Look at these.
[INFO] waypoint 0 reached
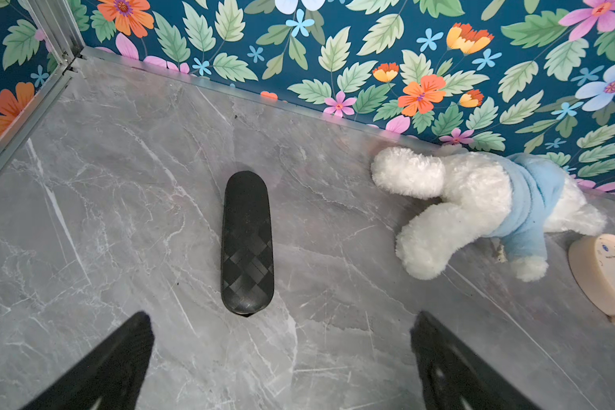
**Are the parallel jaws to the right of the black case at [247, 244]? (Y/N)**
Y

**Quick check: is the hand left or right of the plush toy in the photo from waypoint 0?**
left

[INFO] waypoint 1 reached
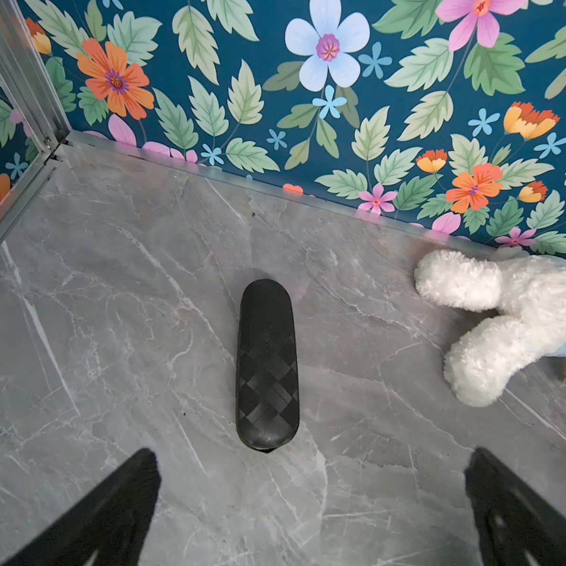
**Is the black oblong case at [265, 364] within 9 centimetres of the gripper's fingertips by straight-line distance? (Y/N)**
N

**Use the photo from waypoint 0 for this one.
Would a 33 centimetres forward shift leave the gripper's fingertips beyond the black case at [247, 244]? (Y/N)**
Y

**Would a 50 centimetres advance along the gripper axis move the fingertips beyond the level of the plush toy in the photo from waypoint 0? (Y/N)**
Y

